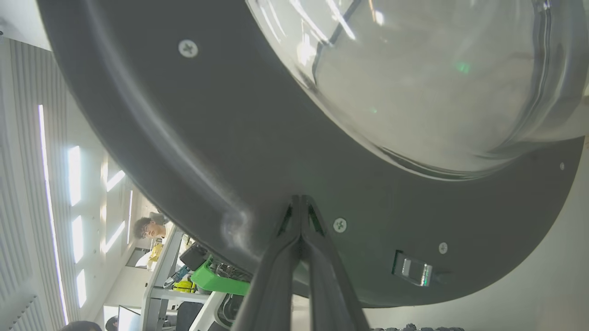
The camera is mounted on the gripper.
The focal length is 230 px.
> What depth would a depth sensor at the camera report for point [511, 283], in centimeters? Leave out the unit.
43.4
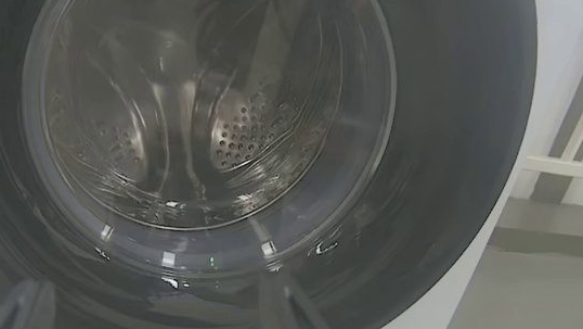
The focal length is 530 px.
> What depth would a depth sensor at the camera report for the door at [453, 86], in centimeters? Leave out the unit.
44.7
